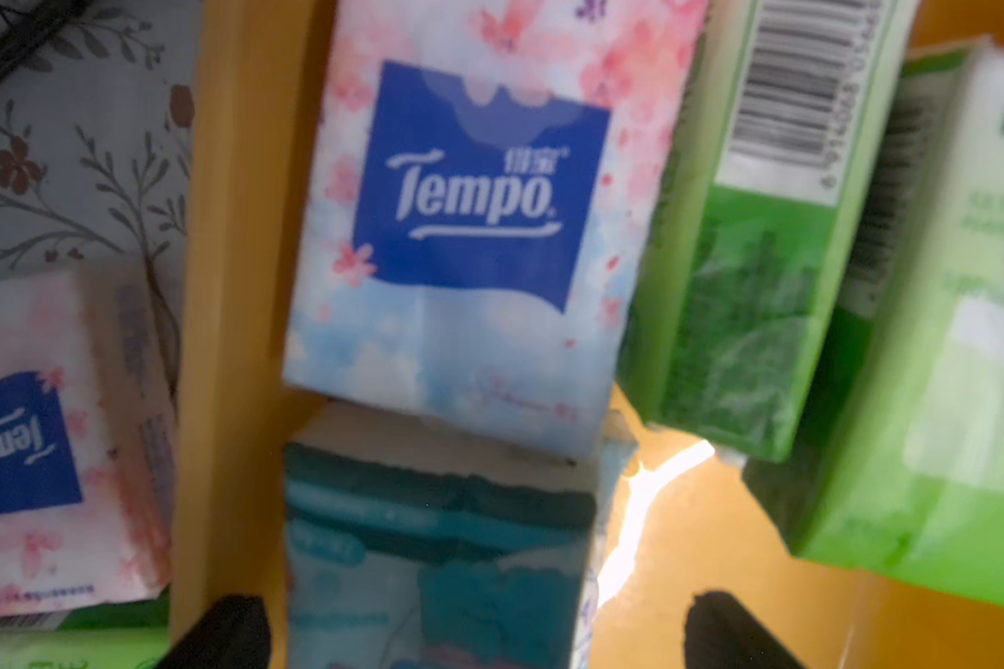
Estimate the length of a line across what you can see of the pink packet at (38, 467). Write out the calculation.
Actual span ≈ 7.2 cm
Endpoints: (12, 277), (59, 609)
Apparent span = √((59 − 12)² + (609 − 277)²) = 335 px
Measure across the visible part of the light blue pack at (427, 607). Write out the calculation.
Actual span ≈ 4.7 cm
Endpoints: (289, 606), (577, 609)
Apparent span = √((577 − 289)² + (609 − 606)²) = 288 px
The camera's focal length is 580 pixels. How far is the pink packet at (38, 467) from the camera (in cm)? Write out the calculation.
Distance = focal length × actual span / apparent span = 580 × 7.2 / 335 = 12.5 cm
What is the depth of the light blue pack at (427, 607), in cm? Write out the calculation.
Distance = focal length × actual span / apparent span = 580 × 4.7 / 288 = 9.5 cm
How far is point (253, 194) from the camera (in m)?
0.083
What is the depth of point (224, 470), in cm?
8.6
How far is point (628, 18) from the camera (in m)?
0.076
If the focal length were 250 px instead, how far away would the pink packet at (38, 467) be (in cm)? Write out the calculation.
Distance = focal length × actual span / apparent span = 250 × 7.2 / 335 = 5.4 cm
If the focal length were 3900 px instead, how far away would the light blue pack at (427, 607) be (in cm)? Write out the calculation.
Distance = focal length × actual span / apparent span = 3900 × 4.7 / 288 = 63.6 cm
